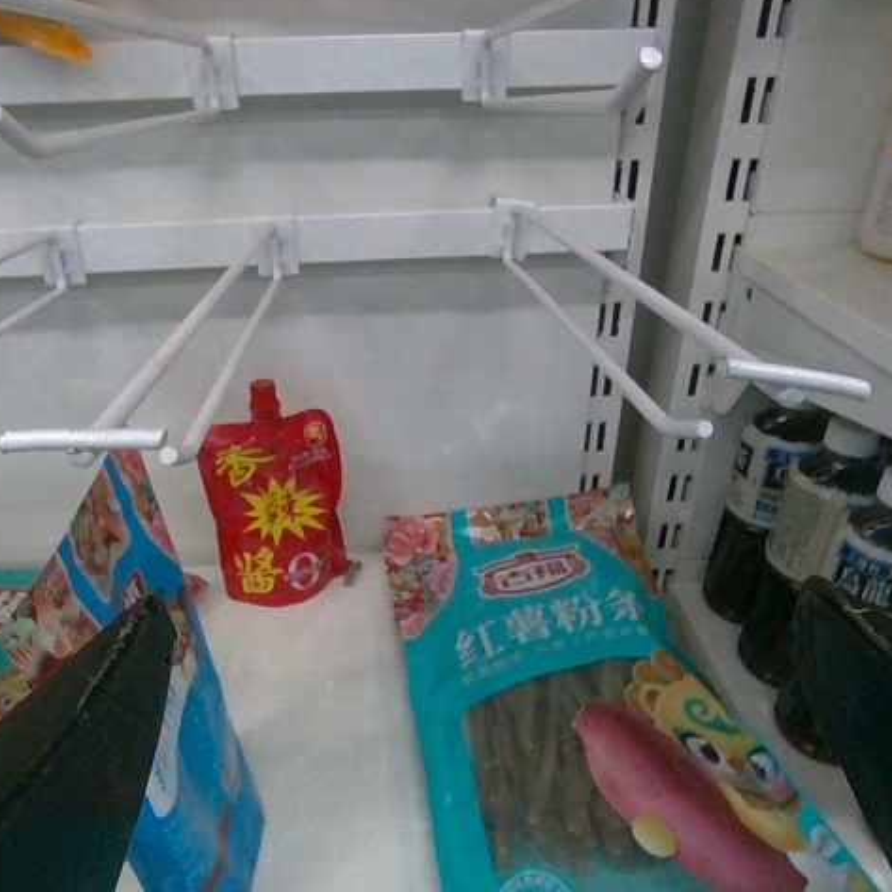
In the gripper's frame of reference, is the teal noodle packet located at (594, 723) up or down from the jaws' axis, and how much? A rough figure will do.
down: 26 centimeters
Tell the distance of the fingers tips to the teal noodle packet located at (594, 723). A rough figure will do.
34 centimeters
